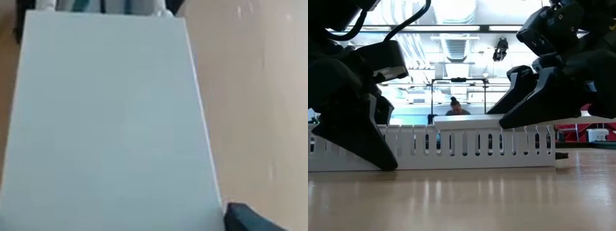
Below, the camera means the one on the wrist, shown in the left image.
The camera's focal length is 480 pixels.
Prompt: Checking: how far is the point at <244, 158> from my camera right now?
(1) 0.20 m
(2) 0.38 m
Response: (1)

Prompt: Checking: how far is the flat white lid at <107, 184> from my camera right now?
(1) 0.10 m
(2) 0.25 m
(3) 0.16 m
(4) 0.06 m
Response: (1)

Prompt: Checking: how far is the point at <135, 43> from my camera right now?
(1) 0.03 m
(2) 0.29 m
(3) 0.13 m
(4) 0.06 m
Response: (3)

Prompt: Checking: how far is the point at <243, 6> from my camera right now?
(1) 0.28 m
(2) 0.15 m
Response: (1)

